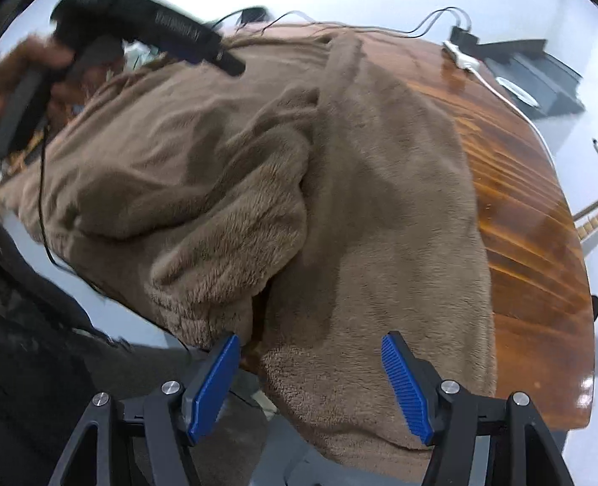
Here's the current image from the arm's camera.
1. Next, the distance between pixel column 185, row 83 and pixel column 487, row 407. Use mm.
491 millimetres.
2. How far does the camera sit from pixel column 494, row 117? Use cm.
30 centimetres.
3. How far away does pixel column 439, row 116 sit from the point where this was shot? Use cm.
22 centimetres.
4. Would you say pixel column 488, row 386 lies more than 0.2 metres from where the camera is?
No.
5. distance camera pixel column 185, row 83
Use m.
0.34 metres.
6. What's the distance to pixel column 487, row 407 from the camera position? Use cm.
6 centimetres.
